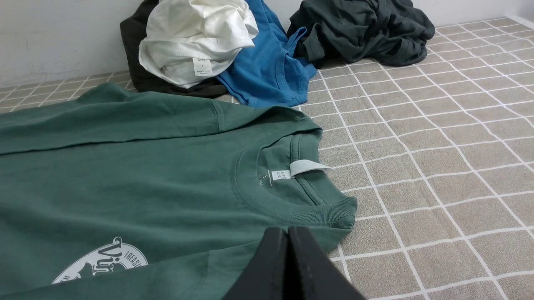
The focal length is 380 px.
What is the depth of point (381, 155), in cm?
42.5
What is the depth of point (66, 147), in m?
0.511
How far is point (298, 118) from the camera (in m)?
0.509
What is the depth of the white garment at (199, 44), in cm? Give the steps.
True size ≈ 18.8 cm
Endpoints: (140, 44), (253, 44)
Size in the image = 253 − 140 = 113 px
Depth = focal length × true size / size in the image = 380 × 18.8 / 113 = 63.2 cm
